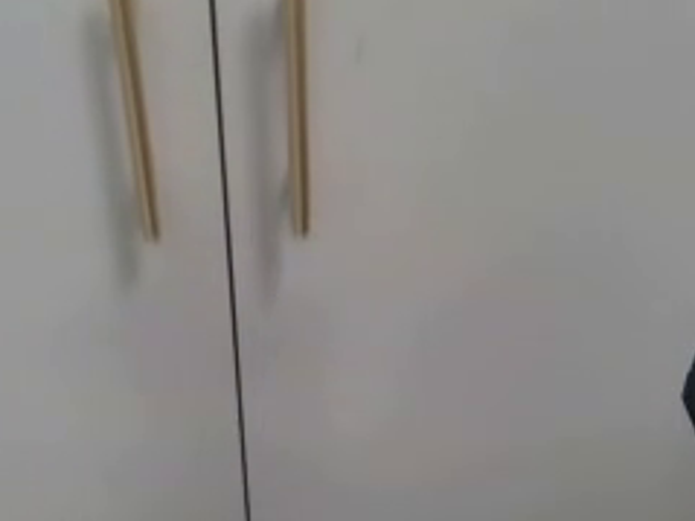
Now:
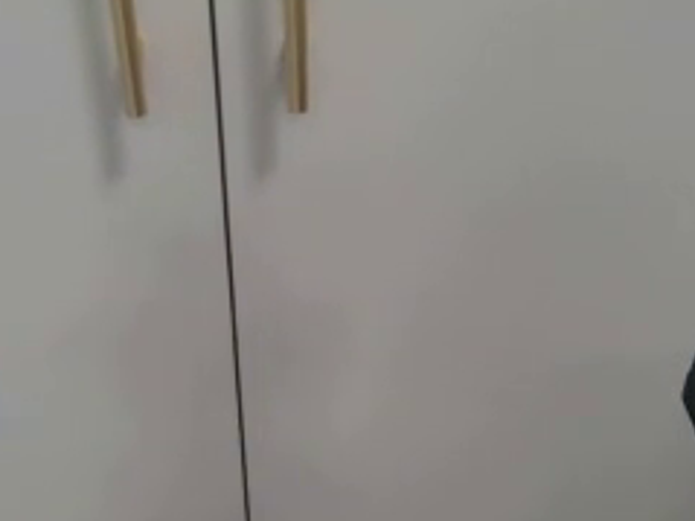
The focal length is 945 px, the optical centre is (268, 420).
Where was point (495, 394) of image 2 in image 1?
[486, 471]
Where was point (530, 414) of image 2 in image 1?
[519, 489]
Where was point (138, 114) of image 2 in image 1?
[153, 237]
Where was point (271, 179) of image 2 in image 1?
[276, 285]
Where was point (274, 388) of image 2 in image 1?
[278, 467]
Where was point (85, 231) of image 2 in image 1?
[102, 331]
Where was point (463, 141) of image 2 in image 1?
[454, 252]
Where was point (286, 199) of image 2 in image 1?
[289, 302]
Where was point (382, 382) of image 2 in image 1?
[379, 461]
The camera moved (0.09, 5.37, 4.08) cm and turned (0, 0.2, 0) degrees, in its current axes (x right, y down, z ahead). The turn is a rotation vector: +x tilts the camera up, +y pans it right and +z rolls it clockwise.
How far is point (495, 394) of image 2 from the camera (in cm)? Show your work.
Same point in image 1: (486, 471)
Lens distortion: small
Corrected for the turn = (486, 471) rotated by (0, -0.2, 0) degrees = (483, 471)
Parallax in y = 471 - 394 = 77 px
Pixels from centre = 471 - 420 = 51 px
Depth = (focal length × move down - pixels from centre × move ahead) / parallax = (945 × 5.37 - 51 × 4.08) / 77 = (5074.65 - 208.08) / 77 = 4866.57 / 77 = 63.2 cm
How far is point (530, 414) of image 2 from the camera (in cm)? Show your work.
Same point in image 1: (519, 489)
Lens distortion: small
Corrected for the turn = (519, 489) rotated by (0, -0.2, 0) degrees = (515, 489)
Parallax in y = 489 - 414 = 75 px
Pixels from centre = 489 - 420 = 69 px
Depth = (focal length × move down - pixels from centre × move ahead) / parallax = (945 × 5.37 - 69 × 4.08) / 75 = (5074.65 - 281.52) / 75 = 4793.13 / 75 = 63.9 cm
